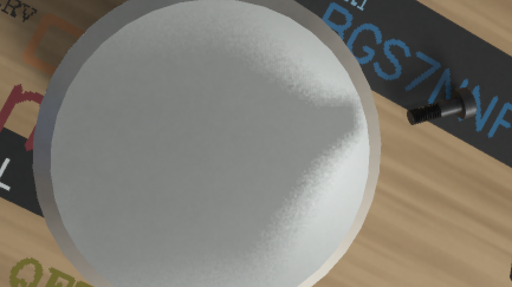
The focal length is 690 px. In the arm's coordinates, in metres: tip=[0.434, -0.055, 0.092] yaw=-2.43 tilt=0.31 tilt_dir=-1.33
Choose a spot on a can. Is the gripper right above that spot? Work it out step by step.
Can: pixel (206, 151)
Where the gripper would land: (205, 177)
Gap right in the image ≈ 0.000 m
Gap up in the image ≈ 0.005 m
Image right, in the arm's axes = (cos(yaw), sin(yaw)) = (cos(-2.43), sin(-2.43)) = (-0.757, -0.653)
Image up, in the arm's axes = (-sin(yaw), cos(yaw)) = (0.653, -0.757)
Move = gap right · image right + gap up · image up = 0.000 · (-0.757, -0.653) + 0.005 · (0.653, -0.757) = (0.003, -0.004) m
Goal = tip + move = (0.434, -0.055) + (0.003, -0.004) = (0.437, -0.059) m
Distance to move = √(0.003² + (-0.004)²) = 0.005 m
Lined up (within 0.02 m)? 0.005 < 0.02, so yes
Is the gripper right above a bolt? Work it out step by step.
Bolt: pixel (446, 108)
Where the gripper would land: (205, 177)
Gap right in the image ≈ 0.100 m
Gap up in the image ≈ -0.004 m
Image right, in the arm's axes = (cos(yaw), sin(yaw)) = (cos(-2.43), sin(-2.43)) = (-0.757, -0.653)
Image up, in the arm's axes = (-sin(yaw), cos(yaw)) = (0.653, -0.757)
Move = gap right · image right + gap up · image up = 0.100 · (-0.757, -0.653) + (-0.004) · (0.653, -0.757) = (-0.078, -0.062) m
Goal = tip + move = (0.434, -0.055) + (-0.078, -0.062) = (0.356, -0.117) m
Distance to move = √((-0.078)² + (-0.062)²) = 0.100 m
Lined up (within 0.02 m)? 0.100 ≥ 0.02, so no
